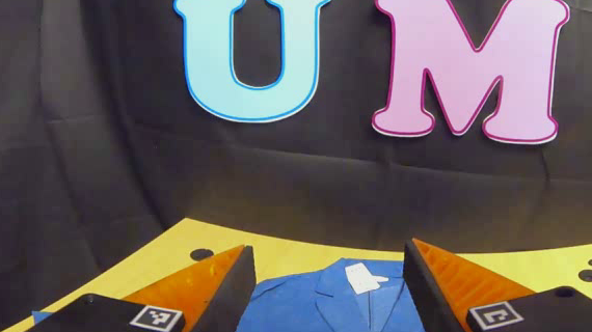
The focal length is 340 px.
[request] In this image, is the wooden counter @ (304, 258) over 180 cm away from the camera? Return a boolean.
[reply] False
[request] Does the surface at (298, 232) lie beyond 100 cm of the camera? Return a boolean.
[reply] False
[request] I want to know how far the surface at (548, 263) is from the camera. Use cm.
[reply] 54.5 cm
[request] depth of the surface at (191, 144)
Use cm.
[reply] 77.5 cm
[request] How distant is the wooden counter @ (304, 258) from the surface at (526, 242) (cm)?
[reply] 52.6 cm
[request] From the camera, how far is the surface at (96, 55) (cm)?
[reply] 74.7 cm
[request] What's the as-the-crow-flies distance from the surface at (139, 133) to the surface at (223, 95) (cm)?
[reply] 31.3 cm
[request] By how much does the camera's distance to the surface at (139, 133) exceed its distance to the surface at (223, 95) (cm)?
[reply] 14.5 cm
